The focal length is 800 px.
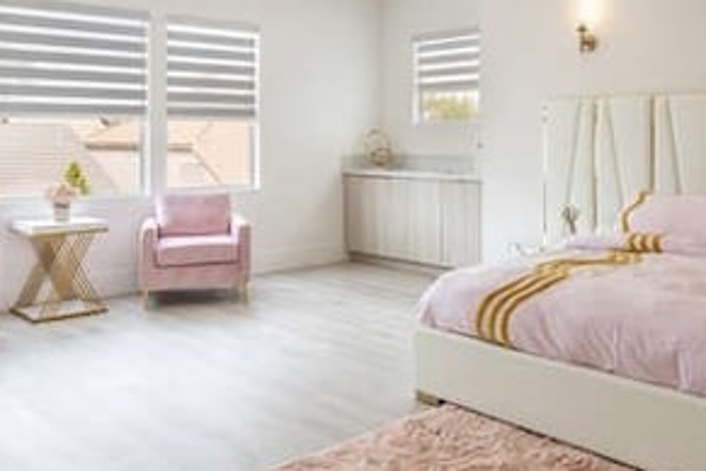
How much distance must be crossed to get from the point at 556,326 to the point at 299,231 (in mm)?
4836

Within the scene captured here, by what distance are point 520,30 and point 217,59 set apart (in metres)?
2.70

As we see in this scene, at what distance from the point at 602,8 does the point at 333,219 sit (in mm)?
3578

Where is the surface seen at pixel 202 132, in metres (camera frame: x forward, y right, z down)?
(7.14, -1.28, -0.89)

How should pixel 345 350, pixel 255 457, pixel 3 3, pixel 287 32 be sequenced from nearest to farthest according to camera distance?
pixel 255 457 → pixel 345 350 → pixel 3 3 → pixel 287 32

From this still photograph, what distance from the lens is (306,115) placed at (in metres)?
7.70

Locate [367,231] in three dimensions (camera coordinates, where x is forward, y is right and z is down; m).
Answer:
(7.85, 0.17, -0.03)

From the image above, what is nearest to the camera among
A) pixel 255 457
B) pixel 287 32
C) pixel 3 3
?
pixel 255 457

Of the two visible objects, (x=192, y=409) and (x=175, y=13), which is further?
(x=175, y=13)

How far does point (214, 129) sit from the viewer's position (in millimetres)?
7221

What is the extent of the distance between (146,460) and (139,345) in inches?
73.2

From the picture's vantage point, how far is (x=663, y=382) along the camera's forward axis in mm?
2742

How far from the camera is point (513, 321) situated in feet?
10.8

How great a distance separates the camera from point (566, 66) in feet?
18.2

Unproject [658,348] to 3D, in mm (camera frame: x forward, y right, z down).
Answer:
(2736, 1093, 402)

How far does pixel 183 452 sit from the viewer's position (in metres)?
3.24

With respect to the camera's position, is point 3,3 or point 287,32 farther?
point 287,32

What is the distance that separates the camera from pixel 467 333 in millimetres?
3517

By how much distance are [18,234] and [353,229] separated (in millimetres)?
3122

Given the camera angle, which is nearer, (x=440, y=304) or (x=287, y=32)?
(x=440, y=304)

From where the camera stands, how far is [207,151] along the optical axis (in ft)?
23.6

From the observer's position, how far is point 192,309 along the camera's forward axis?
5.94 meters

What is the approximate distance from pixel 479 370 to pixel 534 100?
2881mm
